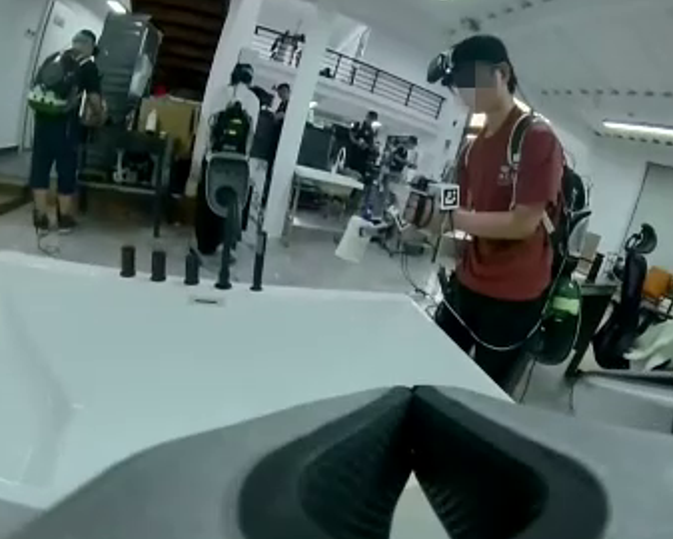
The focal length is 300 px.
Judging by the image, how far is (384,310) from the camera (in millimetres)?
1110

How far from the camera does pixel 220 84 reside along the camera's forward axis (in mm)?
3012

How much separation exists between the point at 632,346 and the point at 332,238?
3239 mm

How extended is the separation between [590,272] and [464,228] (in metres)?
1.320

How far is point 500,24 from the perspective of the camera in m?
2.361

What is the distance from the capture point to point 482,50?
64.0cm

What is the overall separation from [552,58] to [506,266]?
3749 mm

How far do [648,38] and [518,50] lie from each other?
1598 mm

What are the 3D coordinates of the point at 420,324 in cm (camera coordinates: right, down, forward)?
(29.9, 20.5, 106.4)

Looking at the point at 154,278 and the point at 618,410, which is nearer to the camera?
the point at 618,410

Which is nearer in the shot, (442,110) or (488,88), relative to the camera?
(488,88)

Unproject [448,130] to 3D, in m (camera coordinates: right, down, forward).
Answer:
(1.592, -2.081, 3.971)

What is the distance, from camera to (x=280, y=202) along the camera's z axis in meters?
3.328

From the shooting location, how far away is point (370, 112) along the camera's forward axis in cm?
391.9

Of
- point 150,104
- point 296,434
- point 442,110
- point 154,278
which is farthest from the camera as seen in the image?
point 442,110

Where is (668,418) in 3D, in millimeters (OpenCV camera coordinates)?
(121, 63, 66)

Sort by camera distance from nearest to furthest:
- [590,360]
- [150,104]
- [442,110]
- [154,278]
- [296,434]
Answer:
[296,434] → [154,278] → [590,360] → [150,104] → [442,110]

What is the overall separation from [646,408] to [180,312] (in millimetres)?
985

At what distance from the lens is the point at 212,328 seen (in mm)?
856

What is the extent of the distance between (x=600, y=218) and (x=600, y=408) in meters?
5.747

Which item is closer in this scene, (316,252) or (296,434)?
(296,434)

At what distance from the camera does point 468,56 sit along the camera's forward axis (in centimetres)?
66.1

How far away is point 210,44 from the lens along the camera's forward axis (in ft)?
10.716
